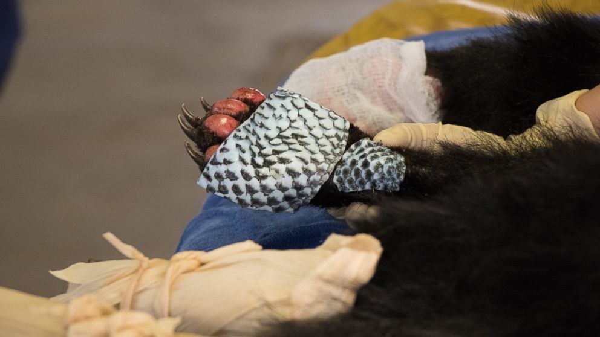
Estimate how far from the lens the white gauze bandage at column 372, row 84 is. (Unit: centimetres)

The white gauze bandage at column 372, row 84 sits about 86.5 centimetres away.

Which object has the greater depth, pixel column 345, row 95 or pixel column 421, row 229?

Pixel column 345, row 95 is further away.

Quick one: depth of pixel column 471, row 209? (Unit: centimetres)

55.3 centimetres from the camera.

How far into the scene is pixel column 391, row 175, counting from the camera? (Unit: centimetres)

It's 66.1 centimetres away.

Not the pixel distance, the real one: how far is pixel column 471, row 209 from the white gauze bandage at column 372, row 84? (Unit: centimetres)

Straight line: 33.2 centimetres.

